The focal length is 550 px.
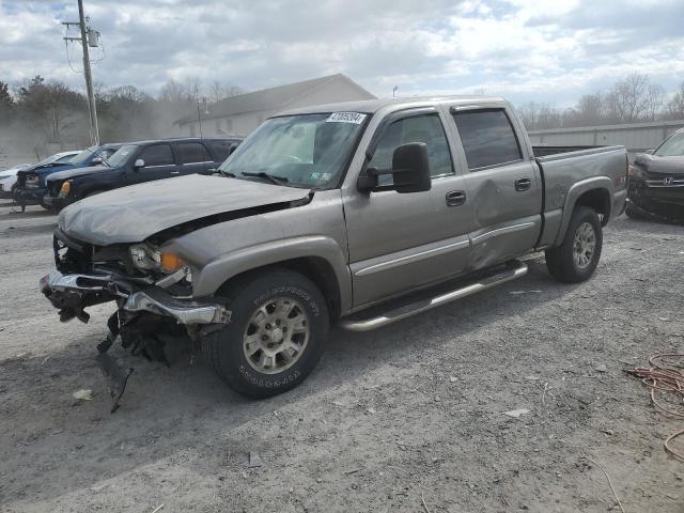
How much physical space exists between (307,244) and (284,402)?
1063 millimetres

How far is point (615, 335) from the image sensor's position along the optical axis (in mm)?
4605

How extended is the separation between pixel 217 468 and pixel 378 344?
1.92m

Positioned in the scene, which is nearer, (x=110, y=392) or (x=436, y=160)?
(x=110, y=392)

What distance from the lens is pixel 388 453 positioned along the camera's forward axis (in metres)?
3.04

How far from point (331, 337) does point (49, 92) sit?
46151 mm

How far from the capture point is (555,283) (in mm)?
6062

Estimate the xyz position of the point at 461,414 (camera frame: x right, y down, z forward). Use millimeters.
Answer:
(750, 992, 3434)

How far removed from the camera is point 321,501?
2.68 m

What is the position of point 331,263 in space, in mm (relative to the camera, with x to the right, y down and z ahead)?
(-70, 48, 3744)

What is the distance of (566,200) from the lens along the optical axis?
18.1 feet

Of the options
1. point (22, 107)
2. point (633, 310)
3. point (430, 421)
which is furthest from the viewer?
point (22, 107)

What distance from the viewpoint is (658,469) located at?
2.85 m

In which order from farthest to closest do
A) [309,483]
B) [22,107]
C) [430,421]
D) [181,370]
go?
1. [22,107]
2. [181,370]
3. [430,421]
4. [309,483]

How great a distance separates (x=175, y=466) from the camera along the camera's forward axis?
2980 mm

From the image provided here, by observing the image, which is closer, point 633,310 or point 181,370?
point 181,370

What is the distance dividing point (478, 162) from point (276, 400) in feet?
8.70

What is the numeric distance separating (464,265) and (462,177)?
29.3 inches

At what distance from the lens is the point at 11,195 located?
15961 millimetres

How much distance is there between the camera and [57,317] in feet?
17.6

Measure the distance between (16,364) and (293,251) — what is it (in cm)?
254

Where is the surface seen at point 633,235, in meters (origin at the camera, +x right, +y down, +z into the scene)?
(4.63, -0.33, 8.66)
